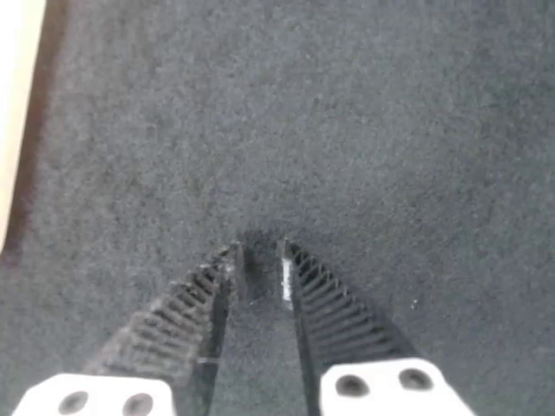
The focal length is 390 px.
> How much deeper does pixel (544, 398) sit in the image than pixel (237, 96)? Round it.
3 cm
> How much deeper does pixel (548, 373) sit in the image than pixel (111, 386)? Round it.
7 cm
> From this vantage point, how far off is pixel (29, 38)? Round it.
11 cm
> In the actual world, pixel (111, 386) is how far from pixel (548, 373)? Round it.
15 cm
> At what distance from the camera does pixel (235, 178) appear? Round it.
12 cm
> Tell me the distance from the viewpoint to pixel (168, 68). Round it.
11 cm
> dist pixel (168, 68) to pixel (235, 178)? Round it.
4 cm
